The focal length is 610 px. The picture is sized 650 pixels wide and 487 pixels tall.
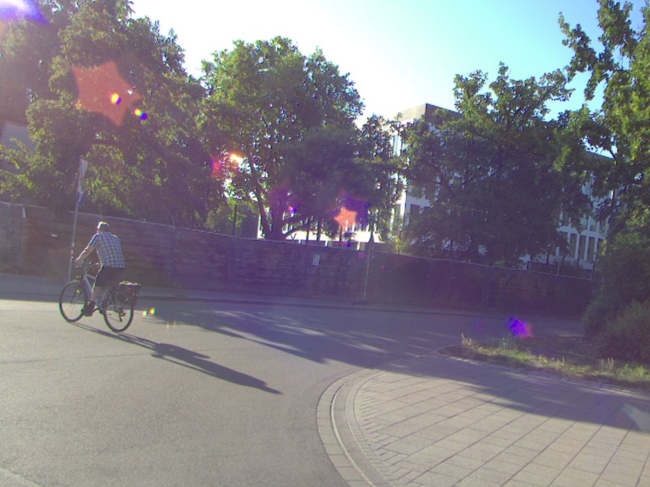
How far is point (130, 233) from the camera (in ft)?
74.1

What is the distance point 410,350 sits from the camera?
44.2 feet

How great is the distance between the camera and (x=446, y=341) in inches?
631

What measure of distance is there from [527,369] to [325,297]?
1529cm

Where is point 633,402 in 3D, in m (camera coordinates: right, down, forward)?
(4.77, 2.35, 8.81)

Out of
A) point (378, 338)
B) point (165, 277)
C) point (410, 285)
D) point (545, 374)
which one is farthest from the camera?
point (410, 285)

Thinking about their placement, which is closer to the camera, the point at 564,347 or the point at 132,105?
the point at 564,347

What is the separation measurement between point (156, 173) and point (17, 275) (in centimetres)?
562

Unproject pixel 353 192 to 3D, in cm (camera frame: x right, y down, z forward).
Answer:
(126, -208, 2618)

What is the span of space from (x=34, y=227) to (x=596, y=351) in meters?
17.9

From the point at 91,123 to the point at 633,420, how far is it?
19519 millimetres

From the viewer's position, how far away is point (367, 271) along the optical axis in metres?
27.6

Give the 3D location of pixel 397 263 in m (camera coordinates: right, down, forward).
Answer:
(3.47, 0.92, 28.54)

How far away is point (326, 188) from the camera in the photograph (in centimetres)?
2628

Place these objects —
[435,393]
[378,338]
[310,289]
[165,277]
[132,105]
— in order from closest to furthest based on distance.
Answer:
1. [435,393]
2. [378,338]
3. [132,105]
4. [165,277]
5. [310,289]

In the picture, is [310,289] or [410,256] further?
[410,256]

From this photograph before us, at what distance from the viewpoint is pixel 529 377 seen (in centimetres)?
1073

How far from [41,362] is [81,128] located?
15782mm

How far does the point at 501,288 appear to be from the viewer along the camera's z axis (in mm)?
31716

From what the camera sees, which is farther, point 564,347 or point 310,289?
point 310,289

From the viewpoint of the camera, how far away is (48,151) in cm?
2241

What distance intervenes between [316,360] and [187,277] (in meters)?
14.1

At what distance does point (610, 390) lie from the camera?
394 inches
